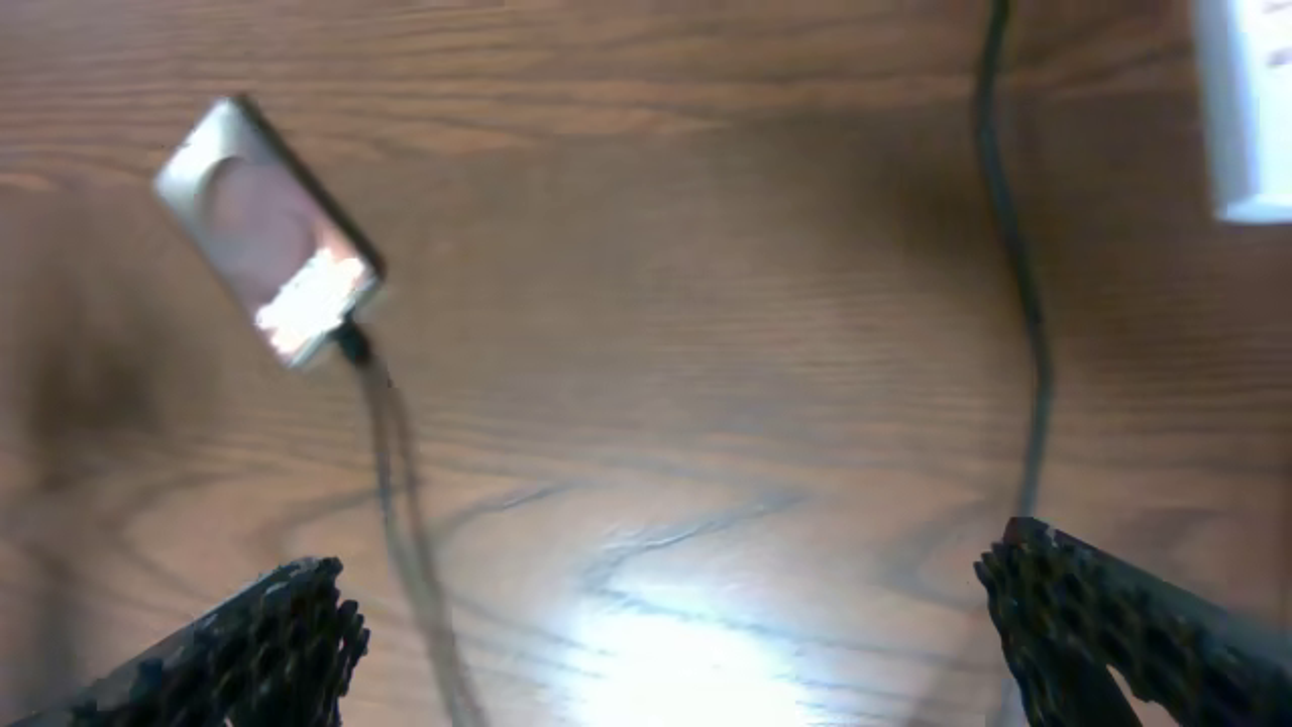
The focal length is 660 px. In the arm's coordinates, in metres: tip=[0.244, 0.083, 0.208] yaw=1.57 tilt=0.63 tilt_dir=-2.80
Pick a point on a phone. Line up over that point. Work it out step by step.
Phone: pixel (293, 261)
Going straight down, the gripper lands at: (752, 511)
Gap right in the picture ≈ -0.250 m
Gap up in the picture ≈ 0.132 m
Picture right, in the arm's axes = (cos(yaw), sin(yaw)) = (cos(1.57), sin(1.57)) = (0.001, 1.000)
Picture up, in the arm's axes = (-sin(yaw), cos(yaw)) = (-1.000, 0.001)
Move = gap right × picture right + gap up × picture up = -0.250 × (0.001, 1.000) + 0.132 × (-1.000, 0.001) = (-0.132, -0.250) m
Target = tip + move = (0.244, 0.083) + (-0.132, -0.250) = (0.112, -0.167) m
Distance to move = √((-0.132)² + (-0.250)²) = 0.283 m
Lined up before moving (within 0.02 m)? 0.283 ≥ 0.02, so no
